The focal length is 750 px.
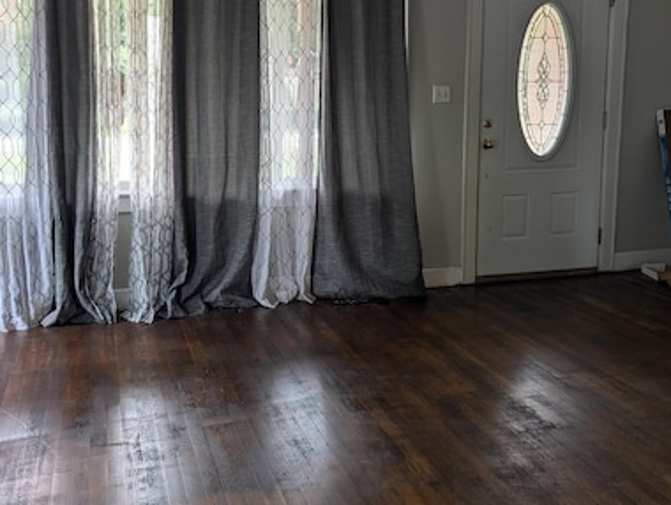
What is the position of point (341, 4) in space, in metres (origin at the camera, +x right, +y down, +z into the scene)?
(0.04, -1.45, 4.29)

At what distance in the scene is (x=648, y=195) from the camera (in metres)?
5.27

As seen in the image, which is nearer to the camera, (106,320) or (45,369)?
(45,369)

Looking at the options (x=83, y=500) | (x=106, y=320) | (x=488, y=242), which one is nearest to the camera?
(x=83, y=500)

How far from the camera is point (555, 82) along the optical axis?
4.90 meters

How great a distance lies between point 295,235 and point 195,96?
102cm

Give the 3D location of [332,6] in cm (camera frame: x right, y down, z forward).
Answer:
(-2, -144, 428)

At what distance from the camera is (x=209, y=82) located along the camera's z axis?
414cm

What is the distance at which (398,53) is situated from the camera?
4427mm

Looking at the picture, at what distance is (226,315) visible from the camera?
429 cm

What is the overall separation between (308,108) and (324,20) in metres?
0.52

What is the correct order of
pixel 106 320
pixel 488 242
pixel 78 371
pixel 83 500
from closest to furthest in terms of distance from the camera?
pixel 83 500 < pixel 78 371 < pixel 106 320 < pixel 488 242

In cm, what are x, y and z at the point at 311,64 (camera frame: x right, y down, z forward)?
(-14, -111, 432)

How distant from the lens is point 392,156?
454 cm

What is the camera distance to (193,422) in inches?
117

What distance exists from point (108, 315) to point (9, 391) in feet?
3.06

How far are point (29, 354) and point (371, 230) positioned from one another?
6.69 feet

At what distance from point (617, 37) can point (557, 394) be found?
9.09ft

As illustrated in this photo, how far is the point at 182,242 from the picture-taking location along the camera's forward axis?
4247mm

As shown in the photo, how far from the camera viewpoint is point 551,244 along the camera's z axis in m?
5.12

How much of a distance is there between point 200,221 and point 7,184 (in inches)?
41.2

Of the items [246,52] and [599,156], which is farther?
[599,156]

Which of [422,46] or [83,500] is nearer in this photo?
[83,500]
